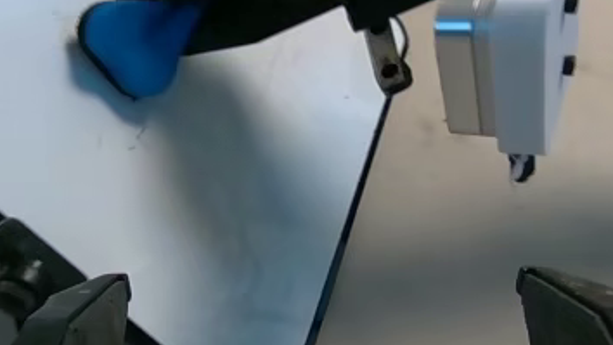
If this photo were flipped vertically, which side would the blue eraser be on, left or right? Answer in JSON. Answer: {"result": "left"}
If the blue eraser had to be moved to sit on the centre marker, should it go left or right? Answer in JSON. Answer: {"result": "right"}
